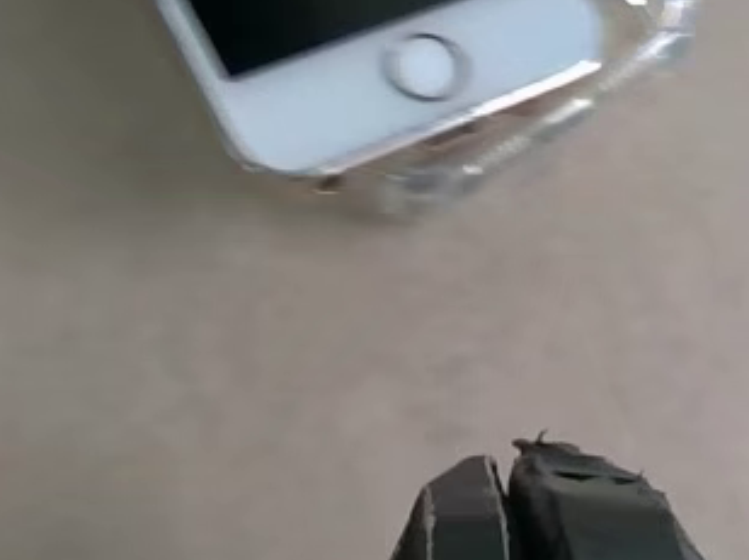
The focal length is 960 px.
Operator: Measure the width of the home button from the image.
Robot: ~1.1 cm
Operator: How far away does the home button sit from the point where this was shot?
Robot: ~12.9 cm
